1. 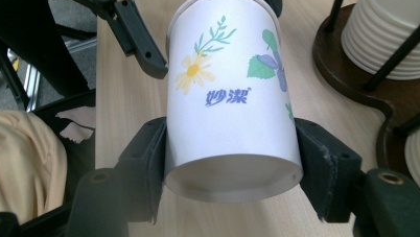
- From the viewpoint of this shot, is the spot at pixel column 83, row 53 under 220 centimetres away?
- yes
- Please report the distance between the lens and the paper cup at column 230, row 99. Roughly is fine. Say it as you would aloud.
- seven centimetres
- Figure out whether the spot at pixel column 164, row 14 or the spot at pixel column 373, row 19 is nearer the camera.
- the spot at pixel column 373, row 19
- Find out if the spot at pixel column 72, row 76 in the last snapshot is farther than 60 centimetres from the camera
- no
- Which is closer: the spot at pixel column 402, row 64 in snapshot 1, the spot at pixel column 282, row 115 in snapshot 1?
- the spot at pixel column 282, row 115 in snapshot 1
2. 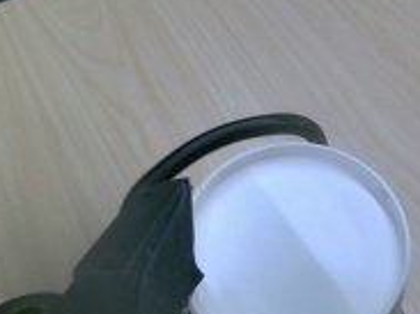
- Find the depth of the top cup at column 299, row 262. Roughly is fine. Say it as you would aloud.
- twelve centimetres
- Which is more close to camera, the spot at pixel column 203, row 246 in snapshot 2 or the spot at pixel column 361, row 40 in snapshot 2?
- the spot at pixel column 203, row 246 in snapshot 2
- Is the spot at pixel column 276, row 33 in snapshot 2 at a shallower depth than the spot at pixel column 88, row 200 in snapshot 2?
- no
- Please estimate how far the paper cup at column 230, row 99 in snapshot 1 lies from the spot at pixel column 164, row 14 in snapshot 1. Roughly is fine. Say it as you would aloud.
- twenty-three centimetres
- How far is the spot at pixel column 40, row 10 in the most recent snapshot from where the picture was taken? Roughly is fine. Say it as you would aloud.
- forty centimetres
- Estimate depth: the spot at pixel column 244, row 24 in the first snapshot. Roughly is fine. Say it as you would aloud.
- eight centimetres
